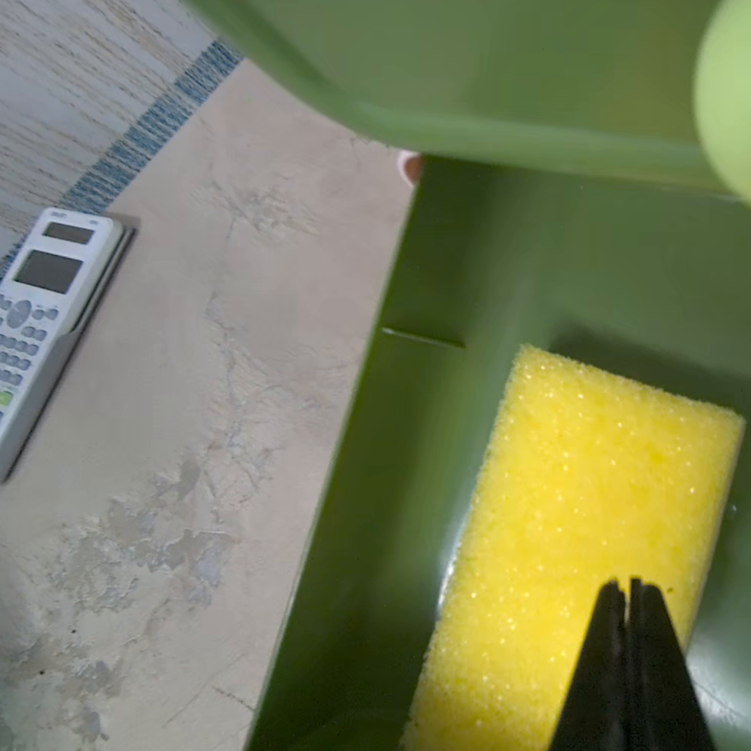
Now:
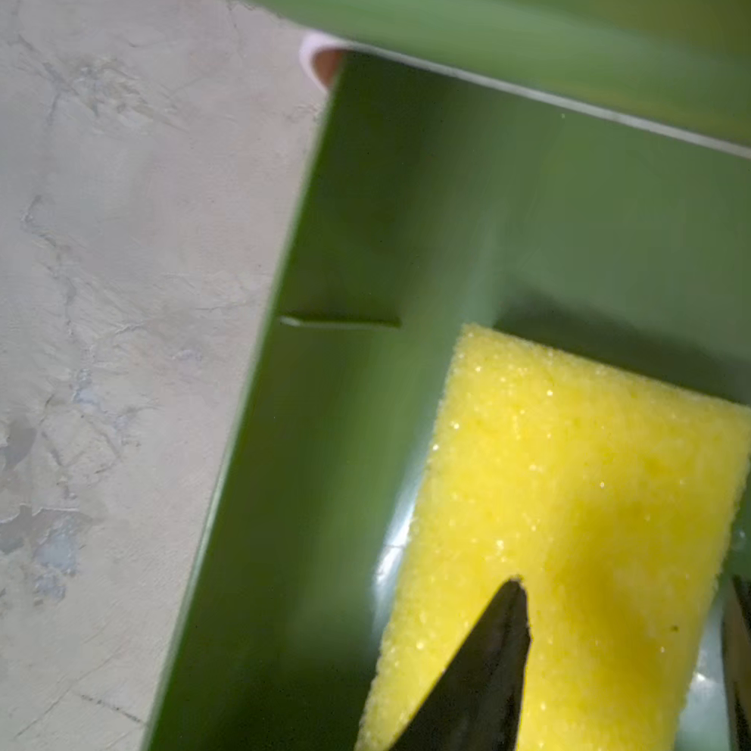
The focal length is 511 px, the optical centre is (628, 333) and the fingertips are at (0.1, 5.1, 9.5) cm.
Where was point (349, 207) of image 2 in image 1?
[426, 266]
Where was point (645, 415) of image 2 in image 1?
[652, 415]
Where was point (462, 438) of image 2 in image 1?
[515, 430]
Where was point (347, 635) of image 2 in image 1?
[415, 601]
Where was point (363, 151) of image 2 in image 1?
[429, 221]
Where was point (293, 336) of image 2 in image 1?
[390, 343]
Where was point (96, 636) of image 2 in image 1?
[230, 637]
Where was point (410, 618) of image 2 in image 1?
[468, 572]
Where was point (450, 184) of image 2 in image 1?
[495, 243]
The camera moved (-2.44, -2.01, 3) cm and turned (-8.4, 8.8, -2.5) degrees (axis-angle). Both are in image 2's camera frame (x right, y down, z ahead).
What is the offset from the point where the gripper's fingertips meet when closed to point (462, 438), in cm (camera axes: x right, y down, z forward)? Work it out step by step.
Same point in image 1: (515, 430)
Lens distortion: small
Without the rotation = (515, 430) rotated by (8.4, -8.8, 2.5) degrees = (429, 350)
Disparity in y = 350 - 438 = -88 px
Pixels from centre = 350 - 333 = 17 px
Depth = (focal length * move down - pixels from centre * move ahead) / disparity = (511 * (-2.01) - 17 * 3) / (-88) = (-1027.11 - 51) / (-88) = -1078.11 / (-88) = 12.3 cm
Right of the camera = (x - centre x) * depth / focal length = (462 - 628) * 12.3 / 511 = -4.0 cm
Down from the camera = (y - centre y) * depth / focal length = (438 - 333) * 12.3 / 511 = 2.5 cm
Offset = (right, down, depth) - fingertips = (-4.0, 2.5, 12.3) - (0.1, 5.1, 9.5) = (-4.1, -2.6, 2.8) cm
Between the fingers? no
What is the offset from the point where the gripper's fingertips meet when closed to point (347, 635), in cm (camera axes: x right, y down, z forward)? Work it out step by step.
Same point in image 1: (415, 601)
Lens distortion: small
Without the rotation = (415, 601) rotated by (8.4, -8.8, 2.5) degrees = (323, 517)
Disparity in y = 517 - 635 = -118 px
Pixels from centre = 517 - 333 = 184 px
Depth = (focal length * move down - pixels from centre * move ahead) / disparity = (511 * (-2.01) - 184 * 3) / (-118) = (-1027.11 - 552) / (-118) = -1579.11 / (-118) = 13.4 cm
Right of the camera: about -7.4 cm
Down from the camera: about 7.4 cm
Offset = (right, down, depth) - fingertips = (-7.4, 7.4, 13.4) - (0.1, 5.1, 9.5) = (-7.5, 2.3, 3.9) cm
Between the fingers? no
